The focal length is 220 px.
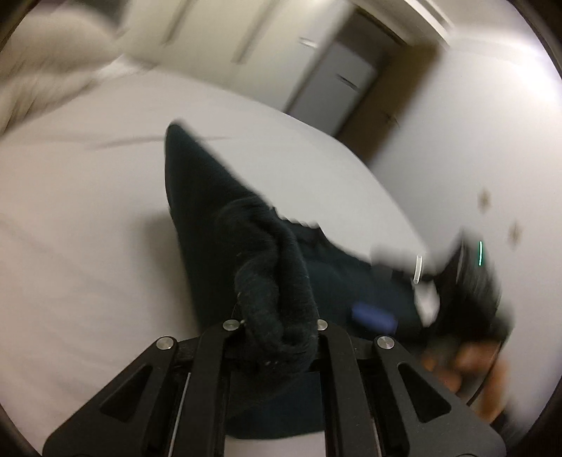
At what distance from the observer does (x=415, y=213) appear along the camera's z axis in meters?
1.59

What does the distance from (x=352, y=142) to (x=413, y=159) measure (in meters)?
1.09

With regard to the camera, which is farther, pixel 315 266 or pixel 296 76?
pixel 296 76

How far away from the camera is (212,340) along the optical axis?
2.90 inches

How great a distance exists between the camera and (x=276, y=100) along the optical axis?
1919 mm

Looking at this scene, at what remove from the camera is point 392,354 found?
0.198 ft

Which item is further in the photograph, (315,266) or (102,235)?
(315,266)

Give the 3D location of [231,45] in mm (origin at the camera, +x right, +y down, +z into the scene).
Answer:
(-396, -1639, 1421)

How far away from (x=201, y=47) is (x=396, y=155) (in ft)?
7.12

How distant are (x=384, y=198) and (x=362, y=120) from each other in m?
2.16

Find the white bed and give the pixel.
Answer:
[87, 211]

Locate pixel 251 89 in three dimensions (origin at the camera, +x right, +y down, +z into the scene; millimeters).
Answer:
(-230, -1310, 1755)

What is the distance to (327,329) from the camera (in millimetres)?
82

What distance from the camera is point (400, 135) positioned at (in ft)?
6.07

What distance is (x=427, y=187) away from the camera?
1.49 m

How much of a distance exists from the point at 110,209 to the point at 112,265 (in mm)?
91

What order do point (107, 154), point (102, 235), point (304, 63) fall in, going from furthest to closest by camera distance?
1. point (304, 63)
2. point (107, 154)
3. point (102, 235)

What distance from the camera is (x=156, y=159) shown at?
1.150 ft

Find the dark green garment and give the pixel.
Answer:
(210, 211)
